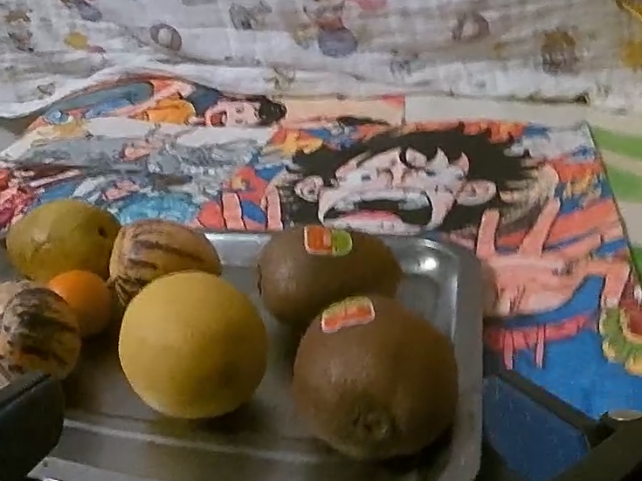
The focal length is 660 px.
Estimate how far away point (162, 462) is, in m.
0.225
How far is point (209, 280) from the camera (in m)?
0.247
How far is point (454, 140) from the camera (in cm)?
48.2
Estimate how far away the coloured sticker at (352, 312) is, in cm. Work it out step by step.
True size ≈ 1.9 cm
Opposite edges: (320, 321), (374, 307)
Size in the image = √((374 − 320)² + (321 − 307)²) = 56 px
Depth = focal length × true size / size in the image = 660 × 1.9 / 56 = 22.4 cm
